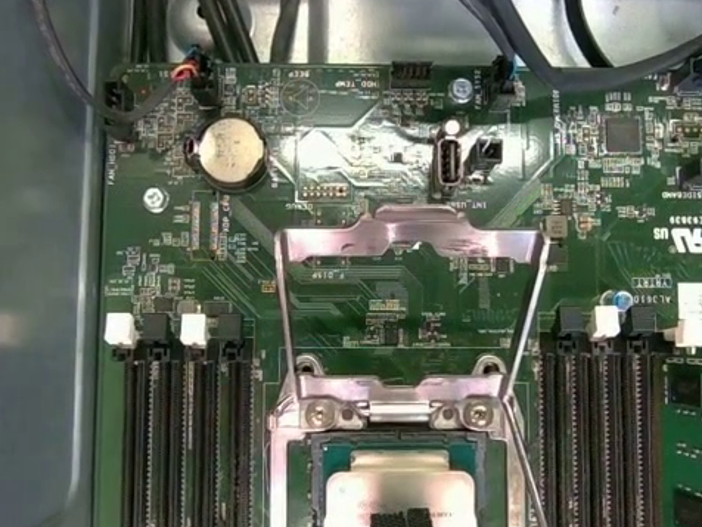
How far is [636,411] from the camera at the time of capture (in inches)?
6.63

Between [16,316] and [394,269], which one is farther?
[394,269]

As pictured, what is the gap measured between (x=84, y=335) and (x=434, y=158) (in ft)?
0.377

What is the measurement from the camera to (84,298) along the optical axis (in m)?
0.173

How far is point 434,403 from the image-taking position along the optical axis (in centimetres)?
16.8

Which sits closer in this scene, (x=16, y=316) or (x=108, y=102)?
(x=16, y=316)

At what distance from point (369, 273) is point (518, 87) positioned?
0.250 feet

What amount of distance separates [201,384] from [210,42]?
0.116 metres

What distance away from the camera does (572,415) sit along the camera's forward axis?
0.170 m

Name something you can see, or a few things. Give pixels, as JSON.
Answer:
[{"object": "cpu cover", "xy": [410, 242]}]

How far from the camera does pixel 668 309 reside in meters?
0.178

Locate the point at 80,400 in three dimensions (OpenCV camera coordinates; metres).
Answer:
(-0.078, 0.040, 0.169)

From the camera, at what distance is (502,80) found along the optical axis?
0.564 feet

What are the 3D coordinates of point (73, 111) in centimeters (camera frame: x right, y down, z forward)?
(-7.9, -4.3, 17.2)

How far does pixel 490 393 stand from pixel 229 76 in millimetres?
127

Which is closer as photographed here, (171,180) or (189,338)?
(189,338)

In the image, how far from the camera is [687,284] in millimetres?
178

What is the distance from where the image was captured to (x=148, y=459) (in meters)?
0.171
